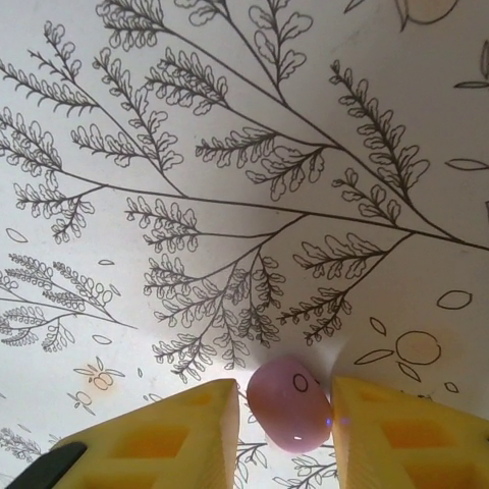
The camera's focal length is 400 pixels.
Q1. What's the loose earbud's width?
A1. 0.7 inches.

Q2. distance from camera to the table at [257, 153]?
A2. 3.0 inches.

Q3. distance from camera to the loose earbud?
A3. 3.5 inches.

